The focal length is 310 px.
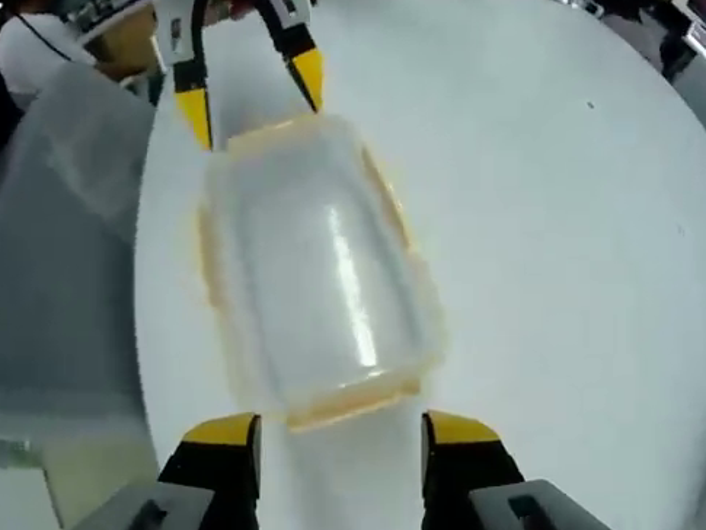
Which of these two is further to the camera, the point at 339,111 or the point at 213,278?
the point at 339,111

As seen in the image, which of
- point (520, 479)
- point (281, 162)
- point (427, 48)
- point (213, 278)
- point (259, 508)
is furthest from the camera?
point (427, 48)

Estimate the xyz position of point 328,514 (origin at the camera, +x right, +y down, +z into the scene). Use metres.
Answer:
(-0.015, 0.176, 0.164)

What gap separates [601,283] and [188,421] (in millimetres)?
368

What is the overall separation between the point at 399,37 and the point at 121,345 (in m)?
0.52

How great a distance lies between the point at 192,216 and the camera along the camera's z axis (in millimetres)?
261

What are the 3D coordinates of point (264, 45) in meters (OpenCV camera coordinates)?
(-0.133, -0.343, 0.377)

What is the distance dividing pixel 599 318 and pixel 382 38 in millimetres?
438

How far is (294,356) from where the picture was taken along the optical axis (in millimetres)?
210

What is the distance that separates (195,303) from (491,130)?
327 millimetres

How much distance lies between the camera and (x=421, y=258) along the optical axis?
23.0cm

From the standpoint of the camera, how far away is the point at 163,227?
0.26m

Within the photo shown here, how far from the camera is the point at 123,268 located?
264mm

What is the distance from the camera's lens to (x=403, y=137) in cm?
27.7

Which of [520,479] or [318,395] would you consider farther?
[318,395]

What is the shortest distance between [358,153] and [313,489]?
280 millimetres

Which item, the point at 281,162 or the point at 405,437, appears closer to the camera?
the point at 405,437

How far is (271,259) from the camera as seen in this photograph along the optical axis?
9.39 inches

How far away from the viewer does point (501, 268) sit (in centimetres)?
22.2

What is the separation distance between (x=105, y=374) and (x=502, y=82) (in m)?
0.54

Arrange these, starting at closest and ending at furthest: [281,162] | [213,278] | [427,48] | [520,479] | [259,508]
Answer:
[520,479] → [259,508] → [213,278] → [281,162] → [427,48]

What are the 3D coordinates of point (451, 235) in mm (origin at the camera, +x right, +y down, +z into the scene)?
(79, -24, 236)

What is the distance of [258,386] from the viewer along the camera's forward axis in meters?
0.20
